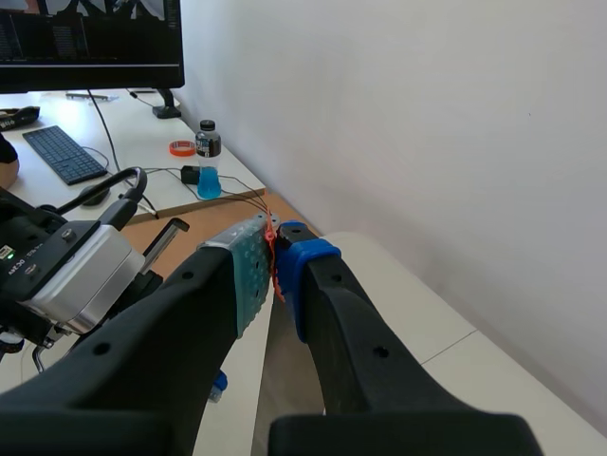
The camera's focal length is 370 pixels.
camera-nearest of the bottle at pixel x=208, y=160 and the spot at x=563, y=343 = the spot at x=563, y=343
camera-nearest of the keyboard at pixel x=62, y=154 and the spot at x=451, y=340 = the spot at x=451, y=340
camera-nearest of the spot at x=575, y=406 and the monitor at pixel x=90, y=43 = the spot at x=575, y=406
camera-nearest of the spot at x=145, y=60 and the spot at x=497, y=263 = the spot at x=497, y=263
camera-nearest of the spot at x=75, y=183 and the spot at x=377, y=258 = the spot at x=377, y=258
